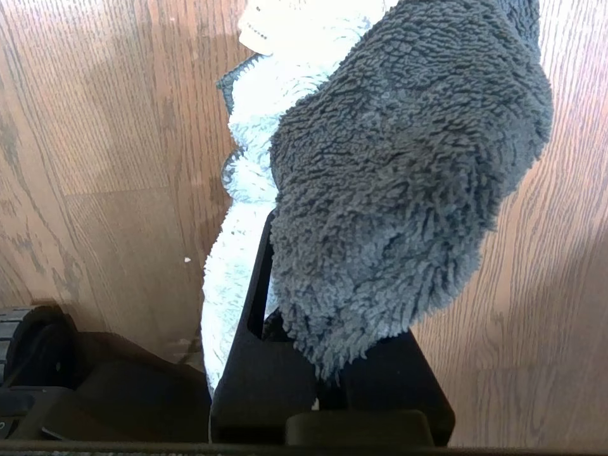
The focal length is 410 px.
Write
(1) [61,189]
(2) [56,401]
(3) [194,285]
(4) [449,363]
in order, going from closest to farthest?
(2) [56,401] < (1) [61,189] < (3) [194,285] < (4) [449,363]

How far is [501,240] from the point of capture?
52.8 cm

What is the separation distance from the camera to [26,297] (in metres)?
0.504

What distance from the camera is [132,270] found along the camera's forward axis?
0.500 m

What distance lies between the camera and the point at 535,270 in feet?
1.817

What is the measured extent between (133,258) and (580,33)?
0.560 metres

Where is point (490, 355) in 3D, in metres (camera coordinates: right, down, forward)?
(0.270, 0.186, 0.606)

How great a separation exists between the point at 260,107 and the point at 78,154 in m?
0.376

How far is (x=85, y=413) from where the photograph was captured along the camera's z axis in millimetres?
326

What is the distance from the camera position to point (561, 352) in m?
0.614

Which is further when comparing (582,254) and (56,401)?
(582,254)

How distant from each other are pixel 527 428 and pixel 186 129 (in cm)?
70.0

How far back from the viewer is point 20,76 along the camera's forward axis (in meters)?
0.399

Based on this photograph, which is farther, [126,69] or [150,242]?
[150,242]

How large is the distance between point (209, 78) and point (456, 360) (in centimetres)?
51.0

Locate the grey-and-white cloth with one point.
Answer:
(389, 189)

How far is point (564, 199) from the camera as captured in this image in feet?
1.684

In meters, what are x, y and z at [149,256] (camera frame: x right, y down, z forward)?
(-0.194, 0.035, 0.494)
